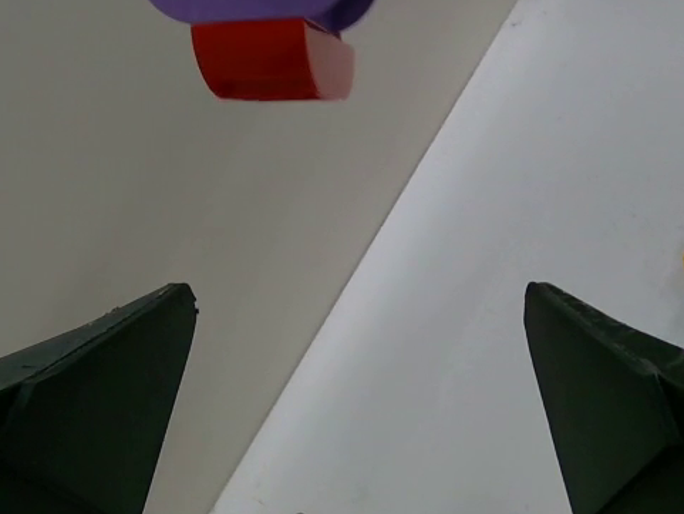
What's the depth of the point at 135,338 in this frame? 0.120 m
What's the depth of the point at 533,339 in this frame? 0.139 m
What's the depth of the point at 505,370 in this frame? 0.514 m
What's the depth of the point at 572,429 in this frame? 0.113 m
